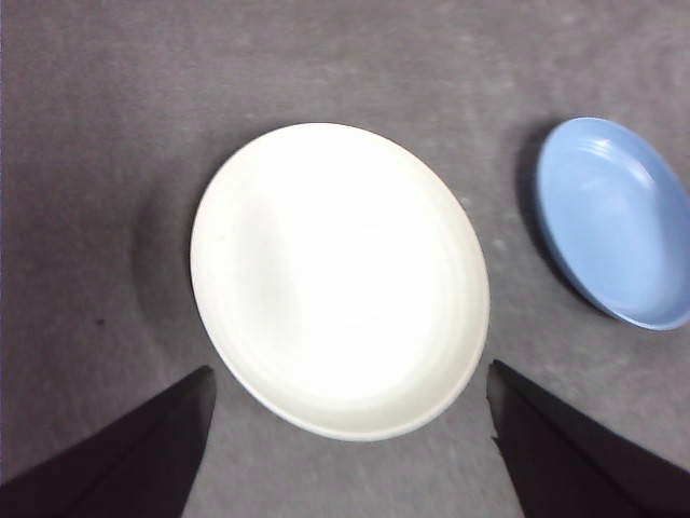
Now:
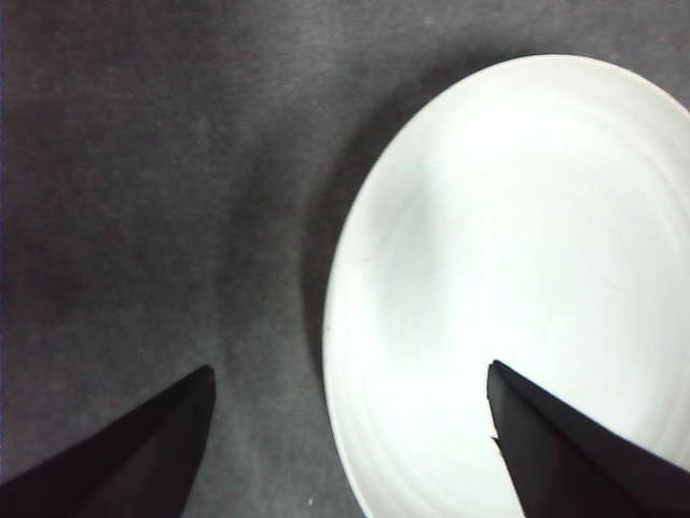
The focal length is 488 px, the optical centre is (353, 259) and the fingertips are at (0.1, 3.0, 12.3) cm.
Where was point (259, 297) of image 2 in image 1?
[157, 261]
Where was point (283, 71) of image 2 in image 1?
[165, 143]
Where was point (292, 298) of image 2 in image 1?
[178, 262]
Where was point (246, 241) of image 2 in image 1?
[147, 230]
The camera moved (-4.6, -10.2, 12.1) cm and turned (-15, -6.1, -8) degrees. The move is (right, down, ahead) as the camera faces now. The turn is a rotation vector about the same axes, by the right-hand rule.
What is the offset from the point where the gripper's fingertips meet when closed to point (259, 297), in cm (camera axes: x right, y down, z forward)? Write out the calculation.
In image 1: (157, 261)
Lens distortion: small
With the camera's turn undone = (157, 261) rotated by (15, 6.1, 8) degrees = (219, 109)
Disparity in y = 109 - 297 = -188 px
Pixels from centre = 109 - 259 = -150 px
Depth = (focal length × move down - pixels from centre × move ahead) / disparity = (488 × (-10.2) - (-150) × 12.1) / (-188) = (-4977.6 - (-1815)) / (-188) = -3162.6 / (-188) = 16.8 cm
Right of the camera = (x - centre x) × depth / focal length = (259 - 353) × 16.8 / 488 = -3.2 cm
Down from the camera = (y - centre y) × depth / focal length = (297 - 259) × 16.8 / 488 = 1.3 cm
Offset = (right, down, depth) - fingertips = (-3.2, 1.3, 16.8) - (0.1, 3.0, 12.3) = (-3.3, -1.7, 4.5) cm
Would the fingertips close on that exact spot? no
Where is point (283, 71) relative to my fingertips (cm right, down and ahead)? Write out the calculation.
In image 1: (165, 143)
Lens distortion: small
With the camera's turn undone = (165, 143) rotated by (15, 6.1, 8) degrees = (234, -22)
Disparity in y = -22 - 71 = -93 px
Pixels from centre = -22 - 259 = -281 px
Depth = (focal length × move down - pixels from centre × move ahead) / disparity = (488 × (-10.2) - (-281) × 12.1) / (-93) = (-4977.6 - (-3400.1)) / (-93) = -1577.5 / (-93) = 17.0 cm
Right of the camera = (x - centre x) × depth / focal length = (283 - 353) × 17.0 / 488 = -2.4 cm
Down from the camera = (y - centre y) × depth / focal length = (71 - 259) × 17.0 / 488 = -6.5 cm
Offset = (right, down, depth) - fingertips = (-2.4, -6.5, 17.0) - (0.1, 3.0, 12.3) = (-2.5, -9.5, 4.7) cm
Would the fingertips close on that exact spot? no
